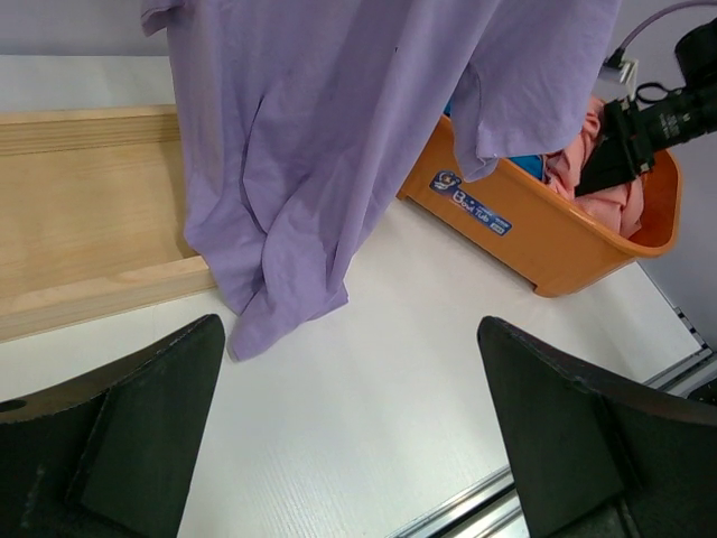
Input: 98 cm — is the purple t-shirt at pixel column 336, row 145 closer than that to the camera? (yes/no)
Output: yes
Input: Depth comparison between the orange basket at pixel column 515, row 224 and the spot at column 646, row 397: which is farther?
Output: the orange basket at pixel column 515, row 224
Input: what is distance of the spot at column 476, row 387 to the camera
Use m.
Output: approximately 0.534 m
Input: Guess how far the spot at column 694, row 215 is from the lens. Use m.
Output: approximately 0.726 m
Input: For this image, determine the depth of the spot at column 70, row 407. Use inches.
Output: approximately 2.9 in
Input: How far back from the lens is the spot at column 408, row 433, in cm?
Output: approximately 47.8 cm
